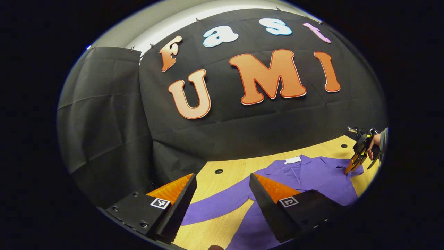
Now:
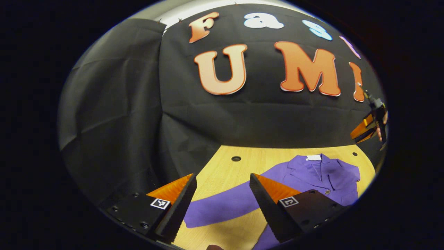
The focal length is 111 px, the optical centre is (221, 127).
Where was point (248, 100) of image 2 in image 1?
[217, 119]
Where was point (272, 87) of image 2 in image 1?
[235, 104]
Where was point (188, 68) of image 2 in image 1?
[165, 97]
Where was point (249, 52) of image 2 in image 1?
[210, 75]
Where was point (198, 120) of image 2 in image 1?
[182, 142]
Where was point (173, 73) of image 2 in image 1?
[154, 104]
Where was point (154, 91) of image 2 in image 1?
[142, 121]
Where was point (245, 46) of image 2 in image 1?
[204, 71]
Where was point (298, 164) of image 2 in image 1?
[275, 169]
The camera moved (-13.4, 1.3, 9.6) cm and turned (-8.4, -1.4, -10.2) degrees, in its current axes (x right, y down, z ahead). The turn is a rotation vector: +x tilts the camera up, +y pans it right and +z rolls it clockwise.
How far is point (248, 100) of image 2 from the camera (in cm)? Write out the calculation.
In image 1: (217, 119)
Lens distortion: too large to triangulate
Depth by eye: about 55.9 cm
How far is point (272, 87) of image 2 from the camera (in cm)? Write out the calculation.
In image 1: (235, 104)
Lens distortion: too large to triangulate
Depth by eye: about 48.2 cm
